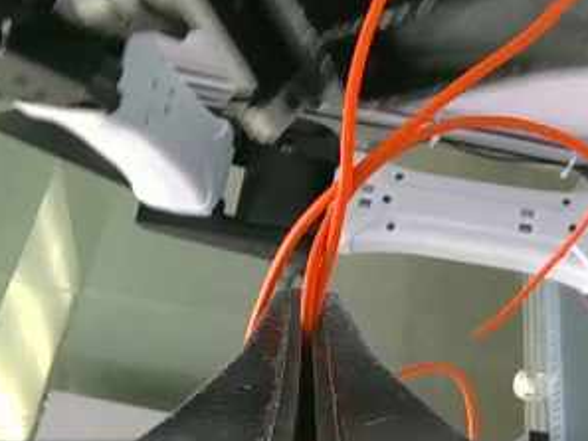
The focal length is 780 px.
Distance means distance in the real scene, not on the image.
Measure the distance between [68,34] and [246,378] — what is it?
0.740 feet

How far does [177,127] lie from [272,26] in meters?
0.228

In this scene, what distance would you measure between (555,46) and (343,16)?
5.4 cm

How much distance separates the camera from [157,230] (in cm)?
51.8

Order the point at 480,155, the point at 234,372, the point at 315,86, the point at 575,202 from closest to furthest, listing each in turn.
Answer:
the point at 234,372 < the point at 315,86 < the point at 575,202 < the point at 480,155

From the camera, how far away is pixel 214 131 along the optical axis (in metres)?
0.467

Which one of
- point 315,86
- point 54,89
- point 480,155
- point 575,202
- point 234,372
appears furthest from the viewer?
point 480,155

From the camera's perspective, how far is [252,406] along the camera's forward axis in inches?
3.45

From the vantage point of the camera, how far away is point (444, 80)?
0.635 ft

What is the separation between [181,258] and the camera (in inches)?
73.39

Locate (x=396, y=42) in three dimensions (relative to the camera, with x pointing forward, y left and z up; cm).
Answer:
(19.7, -2.6, 4.6)

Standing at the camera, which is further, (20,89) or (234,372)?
(20,89)

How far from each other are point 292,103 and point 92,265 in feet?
6.027

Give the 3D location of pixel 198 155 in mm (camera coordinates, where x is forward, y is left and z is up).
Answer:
(452, 55, 38)

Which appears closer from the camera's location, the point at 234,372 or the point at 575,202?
the point at 234,372

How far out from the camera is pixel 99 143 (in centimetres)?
40.5

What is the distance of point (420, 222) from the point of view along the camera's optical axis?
50.5 centimetres

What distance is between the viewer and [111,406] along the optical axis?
93.95 inches

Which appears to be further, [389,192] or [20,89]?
[389,192]

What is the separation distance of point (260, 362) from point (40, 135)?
0.518 m

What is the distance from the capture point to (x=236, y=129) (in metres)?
0.516

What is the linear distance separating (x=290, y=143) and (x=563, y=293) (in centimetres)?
59.9

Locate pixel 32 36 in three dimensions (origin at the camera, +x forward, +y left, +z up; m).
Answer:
(0.282, 0.095, 0.067)
